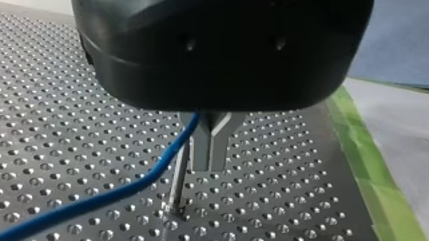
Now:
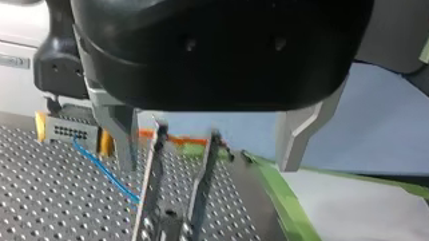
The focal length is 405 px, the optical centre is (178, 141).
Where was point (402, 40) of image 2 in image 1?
out of view
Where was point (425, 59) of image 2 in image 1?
out of view
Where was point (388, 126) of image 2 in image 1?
out of view
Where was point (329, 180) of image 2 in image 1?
[392, 89]
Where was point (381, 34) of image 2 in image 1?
out of view
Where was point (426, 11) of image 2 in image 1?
out of view
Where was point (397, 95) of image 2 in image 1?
out of view
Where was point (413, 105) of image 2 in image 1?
out of view
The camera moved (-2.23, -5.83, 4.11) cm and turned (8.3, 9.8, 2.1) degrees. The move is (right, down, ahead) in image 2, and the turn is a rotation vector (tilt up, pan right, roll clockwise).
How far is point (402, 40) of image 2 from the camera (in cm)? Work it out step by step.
In image 1: out of view, so can't triangulate
Estimated depth ≈ 106.7 cm
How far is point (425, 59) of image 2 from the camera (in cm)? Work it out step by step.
In image 1: out of view, so can't triangulate
Estimated depth ≈ 104.1 cm
